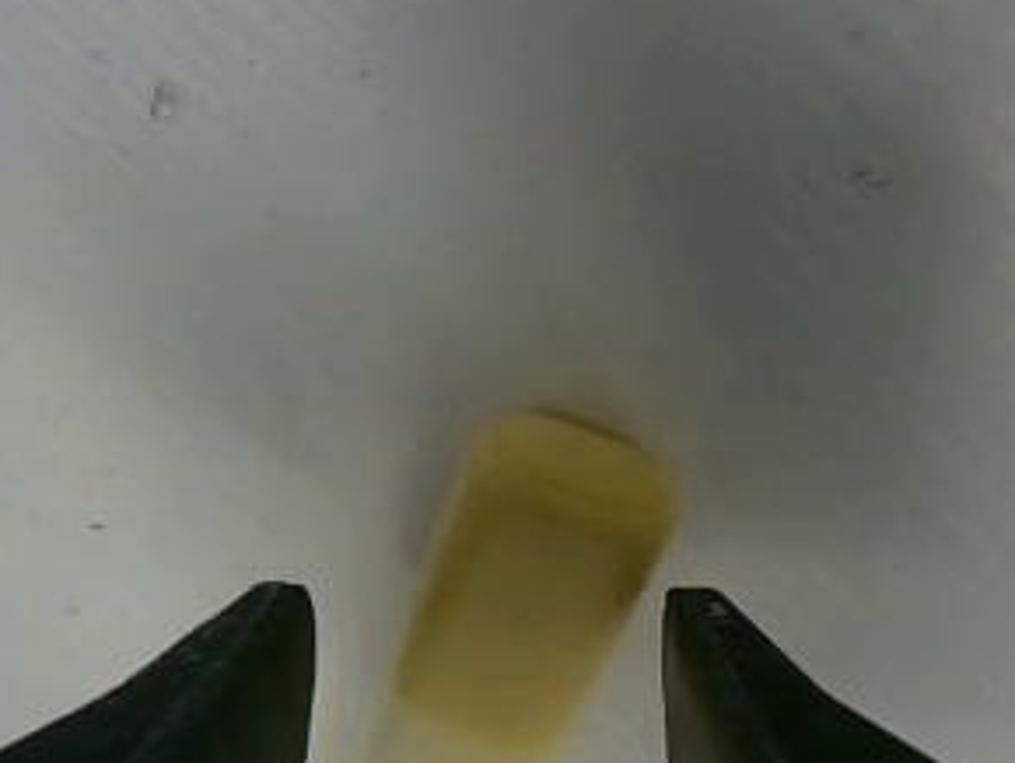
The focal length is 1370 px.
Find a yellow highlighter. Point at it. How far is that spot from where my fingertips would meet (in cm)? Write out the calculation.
Where the fingertips would meet: at (484, 619), depth ≈ 14.9 cm
Yellow highlighter: at (565, 512), depth ≈ 13.9 cm
Forward = object depth − fingertip depth = 13.9 − 14.9 = -1.0 cm
Right of the fingertips ≈ 0.9 cm
Down from the fingertips ≈ -1.2 cm
Distance = √(forward² + right² + down²) = √((-1.0)² + 0.9² + (-1.2)²) = 1.8 cm
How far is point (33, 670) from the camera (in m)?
0.199
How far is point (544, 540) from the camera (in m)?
0.141
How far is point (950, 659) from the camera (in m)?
0.163
